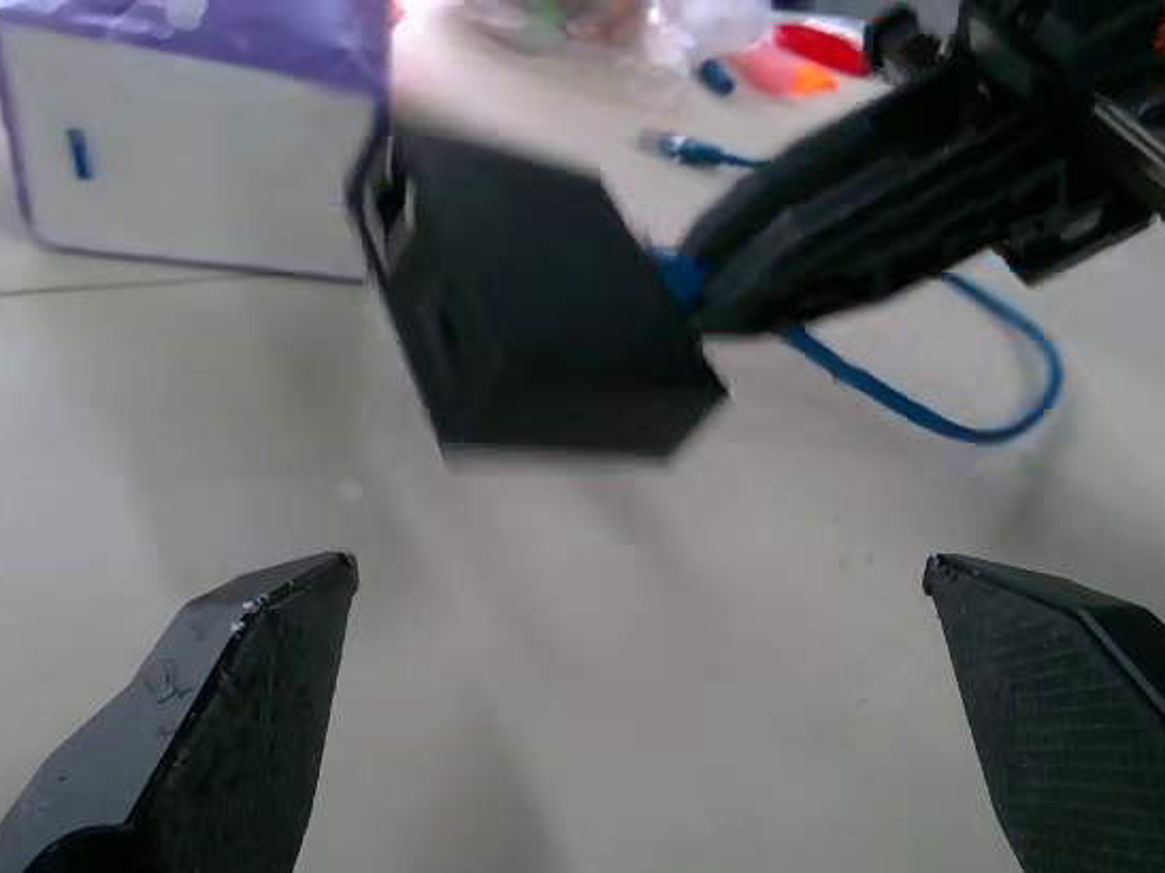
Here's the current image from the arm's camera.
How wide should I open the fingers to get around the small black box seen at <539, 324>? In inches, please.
1.7 inches

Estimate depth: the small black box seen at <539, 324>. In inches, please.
4.9 inches

